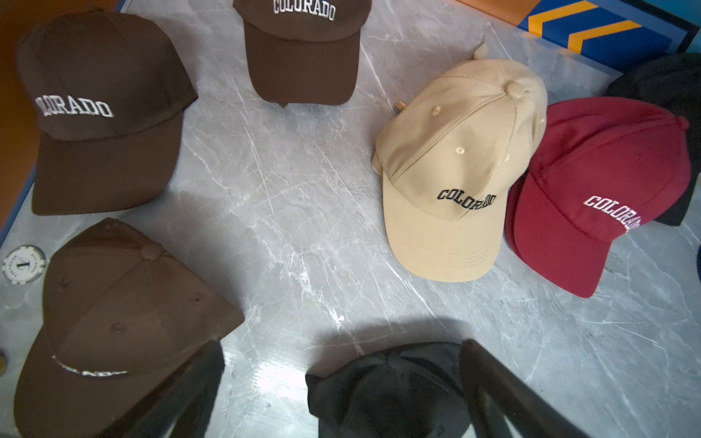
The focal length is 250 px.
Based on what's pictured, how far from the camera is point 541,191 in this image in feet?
1.14

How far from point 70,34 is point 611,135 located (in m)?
0.60

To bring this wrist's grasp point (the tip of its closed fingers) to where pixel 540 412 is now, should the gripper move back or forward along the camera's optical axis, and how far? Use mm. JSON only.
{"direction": "back", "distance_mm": 32}

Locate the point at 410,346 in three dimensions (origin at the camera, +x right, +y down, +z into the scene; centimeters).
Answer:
(8.0, 14.7, 29.2)

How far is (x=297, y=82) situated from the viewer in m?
0.33

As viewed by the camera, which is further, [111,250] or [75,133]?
[75,133]

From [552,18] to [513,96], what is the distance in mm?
356

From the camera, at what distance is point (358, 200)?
0.34 meters

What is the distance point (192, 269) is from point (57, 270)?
11.5cm

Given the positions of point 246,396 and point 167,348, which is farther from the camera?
point 246,396

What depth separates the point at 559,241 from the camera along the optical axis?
333 millimetres

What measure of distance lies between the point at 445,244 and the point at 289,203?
21.3 centimetres

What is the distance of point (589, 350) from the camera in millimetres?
363

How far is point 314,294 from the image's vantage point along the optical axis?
31.8 centimetres

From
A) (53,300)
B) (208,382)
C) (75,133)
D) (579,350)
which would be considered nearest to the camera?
(208,382)

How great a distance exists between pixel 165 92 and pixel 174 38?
0.341 ft

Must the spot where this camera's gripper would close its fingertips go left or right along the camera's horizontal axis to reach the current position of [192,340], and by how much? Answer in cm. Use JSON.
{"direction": "left", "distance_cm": 13.9}

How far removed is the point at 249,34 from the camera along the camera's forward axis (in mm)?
347

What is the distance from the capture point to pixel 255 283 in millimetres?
310

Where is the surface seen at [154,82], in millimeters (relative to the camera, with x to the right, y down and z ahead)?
(-216, -141, 281)

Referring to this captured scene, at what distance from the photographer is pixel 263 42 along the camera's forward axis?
1.097 feet

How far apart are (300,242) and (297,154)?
0.372ft

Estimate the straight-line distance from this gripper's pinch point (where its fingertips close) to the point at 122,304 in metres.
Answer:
0.21

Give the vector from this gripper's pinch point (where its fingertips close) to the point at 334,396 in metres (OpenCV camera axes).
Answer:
(-0.009, 0.123, 0.154)

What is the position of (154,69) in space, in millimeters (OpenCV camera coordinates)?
(-212, -153, 275)

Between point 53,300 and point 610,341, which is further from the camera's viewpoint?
point 610,341

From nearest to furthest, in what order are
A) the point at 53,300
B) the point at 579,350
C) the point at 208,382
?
the point at 208,382 < the point at 53,300 < the point at 579,350
